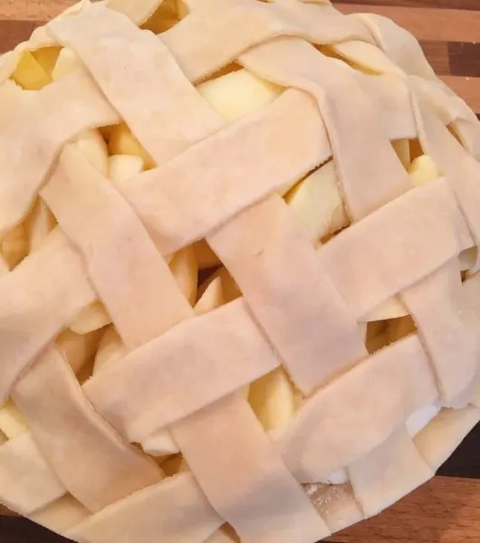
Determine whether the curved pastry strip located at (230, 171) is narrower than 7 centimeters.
yes
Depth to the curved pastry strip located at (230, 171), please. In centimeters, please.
In camera coordinates, the curved pastry strip located at (230, 171) has a depth of 54.4 centimeters.
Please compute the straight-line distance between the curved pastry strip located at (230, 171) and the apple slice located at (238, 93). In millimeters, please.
In the real scene, the curved pastry strip located at (230, 171) and the apple slice located at (238, 93) are separated by 43 millimeters, point to point.
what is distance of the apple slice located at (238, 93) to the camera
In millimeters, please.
The range from the camera to the apple slice located at (238, 93) is 566 millimeters.
